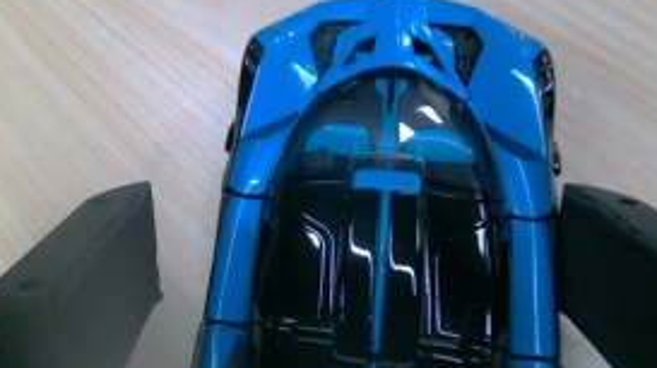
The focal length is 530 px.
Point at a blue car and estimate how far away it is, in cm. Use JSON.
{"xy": [376, 364], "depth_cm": 7.3}
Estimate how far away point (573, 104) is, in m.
0.13
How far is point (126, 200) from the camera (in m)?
0.09
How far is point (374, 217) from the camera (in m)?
0.08
